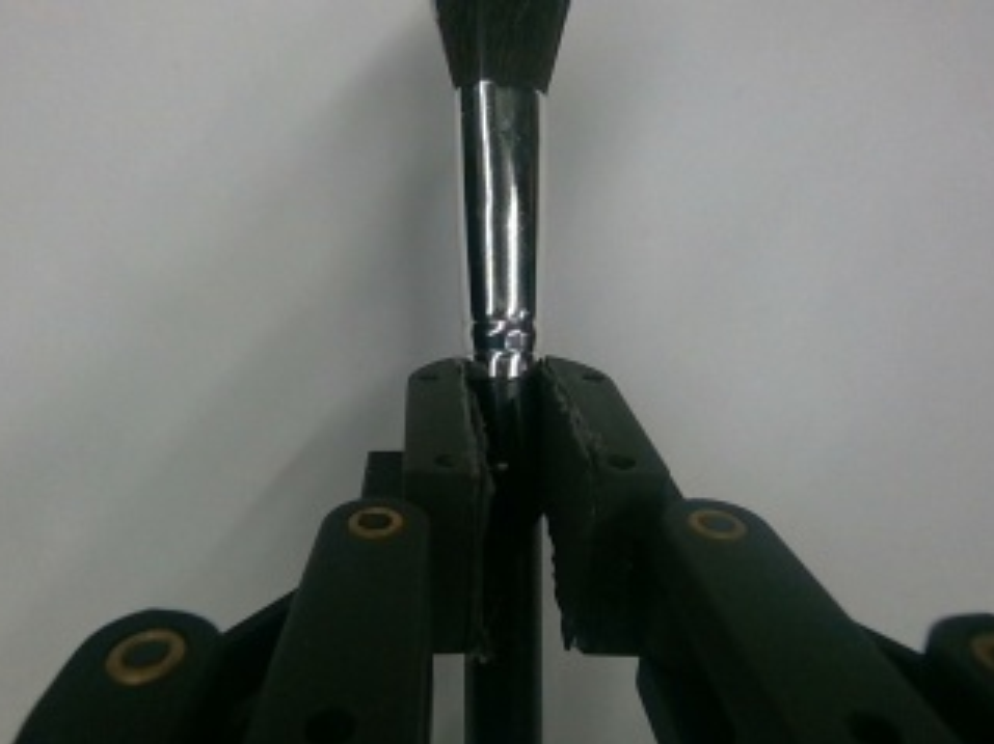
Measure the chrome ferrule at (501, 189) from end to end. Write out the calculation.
True size ≈ 3.8 cm
Edges: (501, 85), (501, 378)
Size in the image = 378 − 85 = 293 px
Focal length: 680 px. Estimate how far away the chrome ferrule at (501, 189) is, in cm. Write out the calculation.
Distance = focal length × true size ÷ size in the image = 680 × 3.8 ÷ 293 = 8.8 cm
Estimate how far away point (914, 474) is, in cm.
12.0
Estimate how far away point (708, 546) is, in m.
0.07
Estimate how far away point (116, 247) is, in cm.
14.2
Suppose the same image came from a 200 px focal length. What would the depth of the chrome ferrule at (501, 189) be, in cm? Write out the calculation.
Distance = focal length × true size ÷ size in the image = 200 × 3.8 ÷ 293 = 2.6 cm
